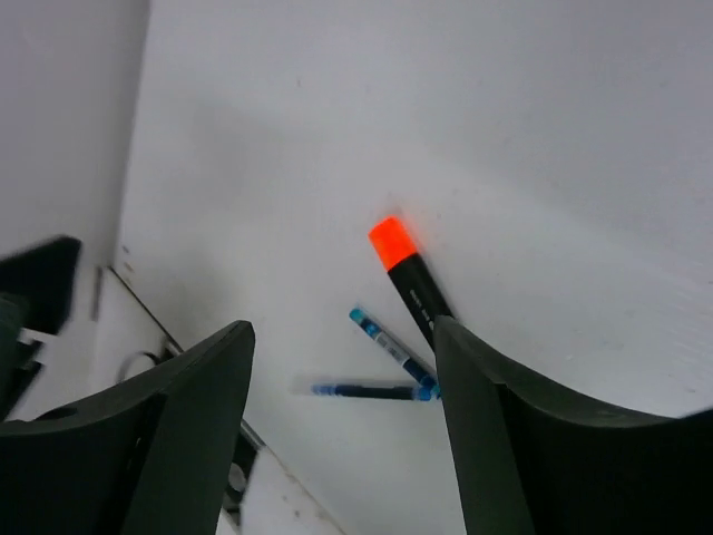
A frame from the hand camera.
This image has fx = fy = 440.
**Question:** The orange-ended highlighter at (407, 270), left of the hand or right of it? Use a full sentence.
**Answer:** For alignment with the orange-ended highlighter at (407, 270), the direction of travel is right.

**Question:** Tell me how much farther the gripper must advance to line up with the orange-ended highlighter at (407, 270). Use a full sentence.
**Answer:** The orange-ended highlighter at (407, 270) lies ahead of the gripper tips, along the gripper axis, by 10.9 cm.

